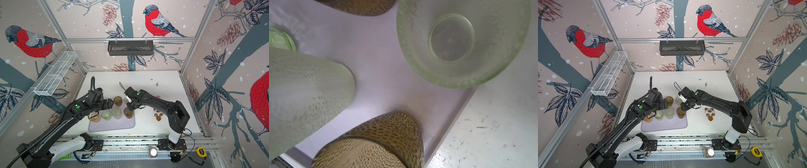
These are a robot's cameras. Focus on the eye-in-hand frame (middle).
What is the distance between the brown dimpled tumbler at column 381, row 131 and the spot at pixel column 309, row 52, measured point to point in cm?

15.7

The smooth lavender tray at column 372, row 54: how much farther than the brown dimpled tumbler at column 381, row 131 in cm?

8.0

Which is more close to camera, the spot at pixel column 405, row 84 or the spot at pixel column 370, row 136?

spot at pixel column 370, row 136

